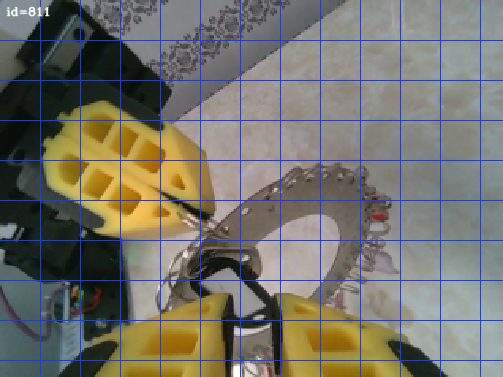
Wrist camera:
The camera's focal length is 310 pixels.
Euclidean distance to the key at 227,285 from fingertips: 1.9 inches.
